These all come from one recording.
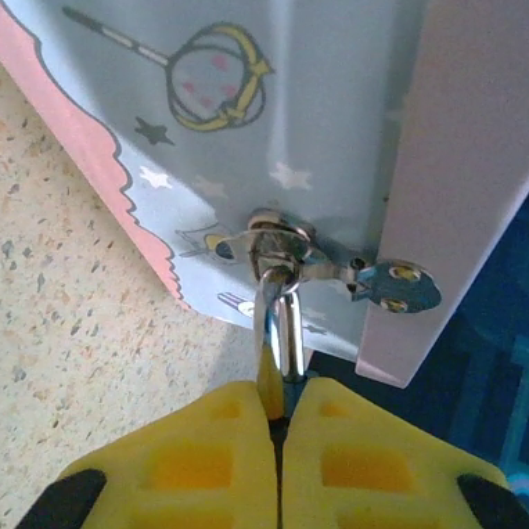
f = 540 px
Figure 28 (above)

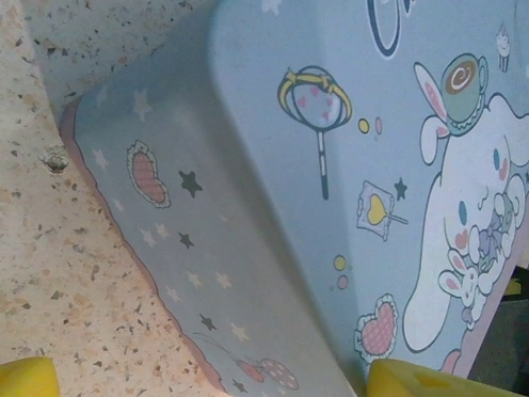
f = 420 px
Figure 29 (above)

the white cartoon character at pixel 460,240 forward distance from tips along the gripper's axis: 4.5 cm
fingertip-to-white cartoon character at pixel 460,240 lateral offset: right: 7.7 cm
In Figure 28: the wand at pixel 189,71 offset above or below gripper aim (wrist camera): up: 5.8 cm
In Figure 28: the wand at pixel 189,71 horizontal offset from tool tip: left: 1.1 cm
